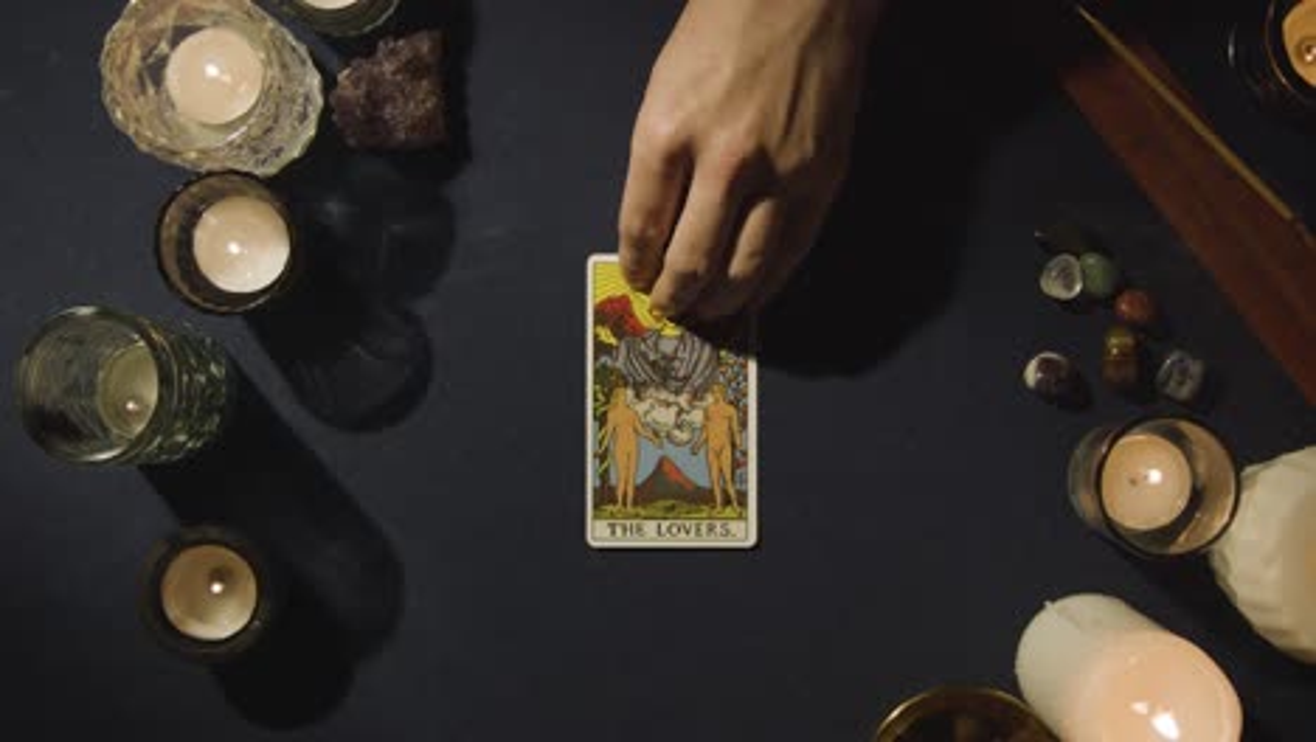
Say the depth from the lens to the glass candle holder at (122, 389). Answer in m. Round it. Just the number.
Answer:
0.58
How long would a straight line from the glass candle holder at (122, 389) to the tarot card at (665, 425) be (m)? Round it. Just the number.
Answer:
0.22
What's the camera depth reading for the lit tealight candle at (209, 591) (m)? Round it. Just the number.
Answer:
0.58
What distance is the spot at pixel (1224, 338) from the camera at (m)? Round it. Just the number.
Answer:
0.60
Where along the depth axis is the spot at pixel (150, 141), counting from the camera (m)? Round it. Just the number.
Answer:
0.58
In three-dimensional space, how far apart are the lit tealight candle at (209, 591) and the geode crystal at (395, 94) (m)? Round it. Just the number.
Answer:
0.21
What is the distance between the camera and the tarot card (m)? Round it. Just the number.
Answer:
0.60
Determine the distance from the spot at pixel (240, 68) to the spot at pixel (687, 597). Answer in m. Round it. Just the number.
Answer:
0.28
